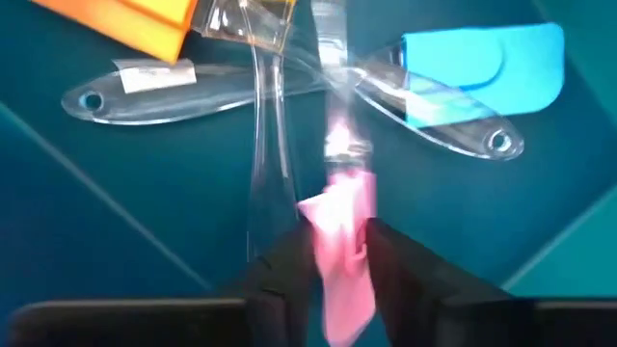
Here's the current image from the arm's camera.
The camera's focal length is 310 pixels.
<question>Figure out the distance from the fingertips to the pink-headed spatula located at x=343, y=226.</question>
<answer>0.2 cm.</answer>
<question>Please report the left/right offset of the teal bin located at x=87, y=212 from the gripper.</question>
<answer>8.9 cm to the left.</answer>
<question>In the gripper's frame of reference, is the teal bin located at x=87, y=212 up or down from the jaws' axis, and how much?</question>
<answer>0.6 cm up.</answer>
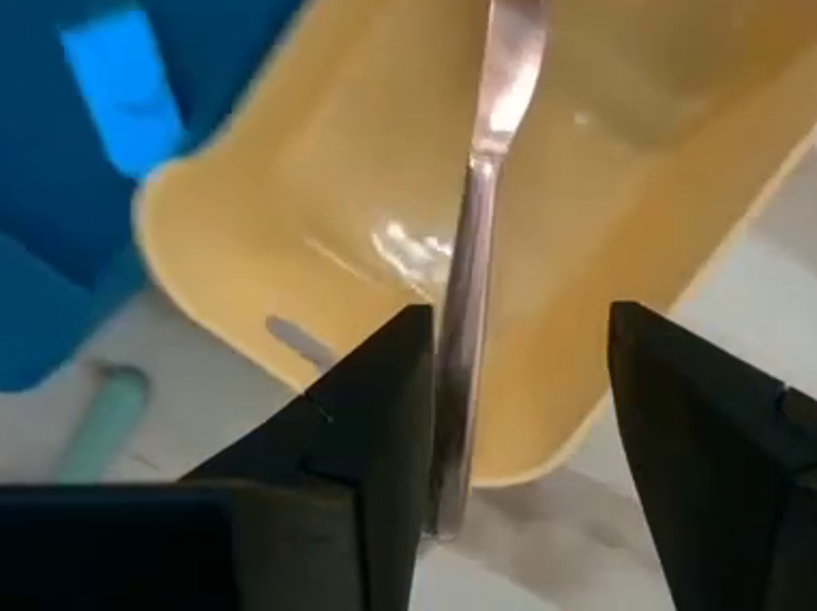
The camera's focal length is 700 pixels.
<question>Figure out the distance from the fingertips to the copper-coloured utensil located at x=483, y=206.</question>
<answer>10.9 cm.</answer>
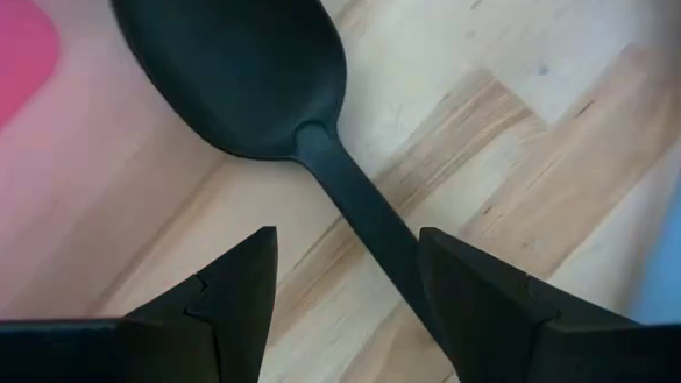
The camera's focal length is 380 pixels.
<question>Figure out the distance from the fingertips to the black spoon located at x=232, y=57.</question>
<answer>8.0 cm.</answer>
